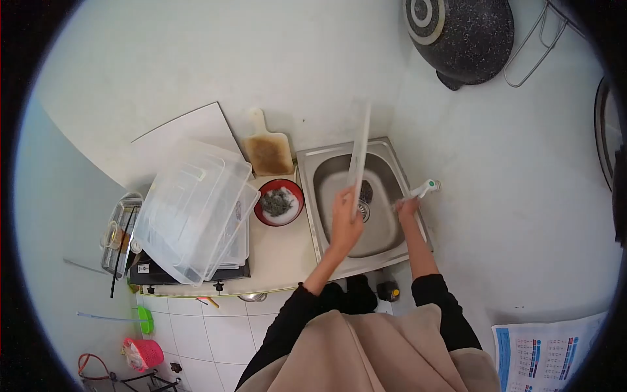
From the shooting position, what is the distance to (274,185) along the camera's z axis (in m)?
0.733

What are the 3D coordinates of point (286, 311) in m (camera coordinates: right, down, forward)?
(-0.072, 0.238, 0.365)

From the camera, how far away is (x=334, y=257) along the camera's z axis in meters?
0.379

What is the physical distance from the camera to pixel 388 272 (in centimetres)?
115.6

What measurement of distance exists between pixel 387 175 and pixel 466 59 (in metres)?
0.585

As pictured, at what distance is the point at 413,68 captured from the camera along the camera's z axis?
0.461 metres

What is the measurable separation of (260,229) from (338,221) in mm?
413

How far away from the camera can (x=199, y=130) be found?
57.2 centimetres

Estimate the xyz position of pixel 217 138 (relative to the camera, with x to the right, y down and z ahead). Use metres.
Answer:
(-0.347, -0.192, 0.587)

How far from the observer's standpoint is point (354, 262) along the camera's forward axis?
2.357 ft

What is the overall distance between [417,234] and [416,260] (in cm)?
8.3

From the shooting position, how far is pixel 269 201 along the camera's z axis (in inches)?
28.61

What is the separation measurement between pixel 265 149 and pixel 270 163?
0.069 m

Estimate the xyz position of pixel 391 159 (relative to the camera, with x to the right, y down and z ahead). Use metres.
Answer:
(0.283, -0.149, 0.771)

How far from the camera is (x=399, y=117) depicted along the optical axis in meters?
0.648

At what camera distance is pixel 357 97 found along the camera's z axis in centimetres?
63.4
